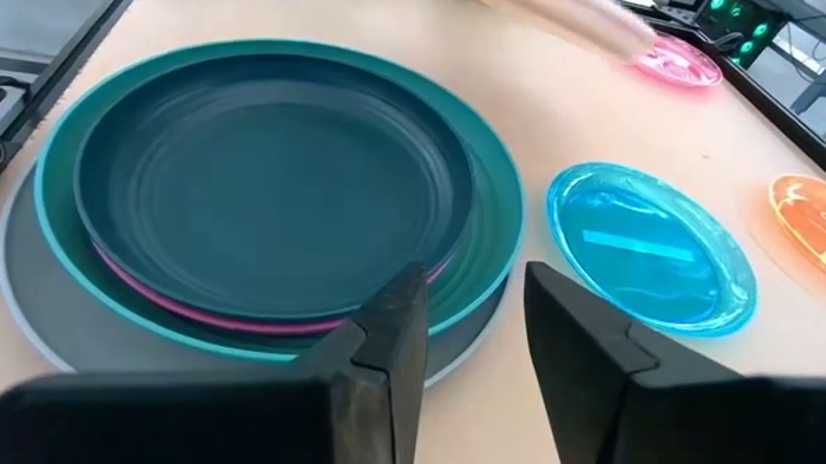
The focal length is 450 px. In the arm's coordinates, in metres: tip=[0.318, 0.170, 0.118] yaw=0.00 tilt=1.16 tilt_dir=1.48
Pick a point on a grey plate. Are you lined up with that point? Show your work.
Grey plate: at (18, 270)
Spot straight below the gripper: (401, 461)
Gap right in the image ≈ -0.175 m
Gap up in the image ≈ 0.057 m
Image right, in the arm's axes = (cos(yaw), sin(yaw)) = (cos(0.00), sin(0.00)) = (1.000, 0.000)
Image up, in the arm's axes = (-sin(yaw), cos(yaw)) = (0.000, 1.000)
Move = gap right · image right + gap up · image up = -0.175 · (1.000, 0.000) + 0.057 · (0.000, 1.000) = (-0.175, 0.057) m
Goal = tip + move = (0.318, 0.170) + (-0.175, 0.057) = (0.143, 0.227) m
Distance to move = √((-0.175)² + 0.057²) = 0.184 m
Lined up (within 0.02 m)? 0.184 ≥ 0.02, so no
